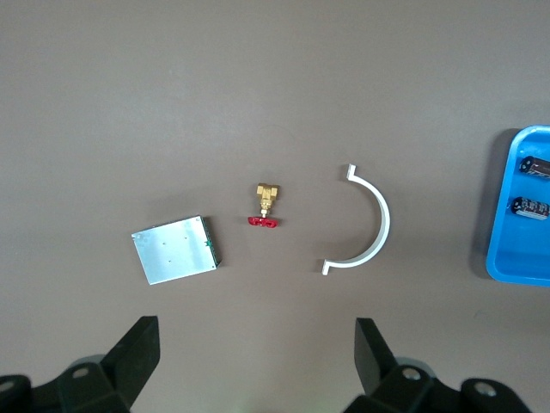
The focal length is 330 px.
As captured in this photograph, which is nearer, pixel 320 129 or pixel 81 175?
pixel 320 129

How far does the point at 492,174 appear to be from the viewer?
565mm

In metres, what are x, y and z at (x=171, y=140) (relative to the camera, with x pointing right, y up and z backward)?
(-0.187, 0.122, -0.585)

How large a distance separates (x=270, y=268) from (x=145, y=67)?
1.354ft

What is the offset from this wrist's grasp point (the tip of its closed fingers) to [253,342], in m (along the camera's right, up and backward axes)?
(-0.038, -0.194, -0.481)

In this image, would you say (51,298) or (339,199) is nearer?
(339,199)

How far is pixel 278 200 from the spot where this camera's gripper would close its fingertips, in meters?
0.437

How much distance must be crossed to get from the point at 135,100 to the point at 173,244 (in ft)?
0.852

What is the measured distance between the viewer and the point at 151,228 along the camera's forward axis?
0.579 meters

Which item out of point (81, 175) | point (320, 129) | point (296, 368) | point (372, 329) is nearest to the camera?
point (372, 329)

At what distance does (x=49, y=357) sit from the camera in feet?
2.213

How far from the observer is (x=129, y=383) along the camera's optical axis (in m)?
0.122

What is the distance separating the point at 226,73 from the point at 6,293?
1.993ft

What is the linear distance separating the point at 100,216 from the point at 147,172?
0.125 meters

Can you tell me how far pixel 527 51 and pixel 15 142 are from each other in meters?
0.887

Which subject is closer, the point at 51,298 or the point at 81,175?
the point at 81,175

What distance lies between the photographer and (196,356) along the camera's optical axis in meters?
0.657

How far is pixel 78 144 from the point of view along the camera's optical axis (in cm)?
59.5

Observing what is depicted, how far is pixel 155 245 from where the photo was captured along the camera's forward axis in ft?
1.916

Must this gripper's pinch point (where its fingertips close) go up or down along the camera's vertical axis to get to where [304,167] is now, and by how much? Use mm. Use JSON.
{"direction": "up", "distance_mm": 137}

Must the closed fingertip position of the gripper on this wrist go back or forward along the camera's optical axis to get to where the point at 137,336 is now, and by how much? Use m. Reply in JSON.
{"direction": "back", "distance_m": 0.035}

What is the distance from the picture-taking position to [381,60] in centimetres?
54.3

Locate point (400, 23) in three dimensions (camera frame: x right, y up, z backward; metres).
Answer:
(0.198, 0.300, -0.532)

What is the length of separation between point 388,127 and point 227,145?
0.907ft

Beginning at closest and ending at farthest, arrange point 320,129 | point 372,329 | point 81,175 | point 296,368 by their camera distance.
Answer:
point 372,329
point 320,129
point 81,175
point 296,368

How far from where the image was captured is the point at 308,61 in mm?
550

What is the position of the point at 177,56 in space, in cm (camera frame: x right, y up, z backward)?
(-17.0, 26.0, -55.9)
